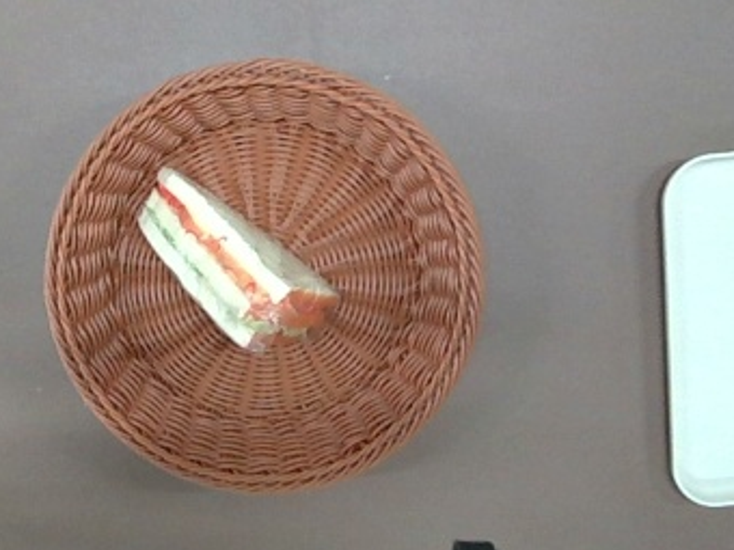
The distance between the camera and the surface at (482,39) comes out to 608 millimeters.
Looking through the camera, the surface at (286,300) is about 484 millimeters away.
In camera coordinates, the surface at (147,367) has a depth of 599 millimeters.
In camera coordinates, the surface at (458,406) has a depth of 642 millimeters.
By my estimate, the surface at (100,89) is 584 millimeters from the camera.
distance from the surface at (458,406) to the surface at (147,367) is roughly 234 millimeters
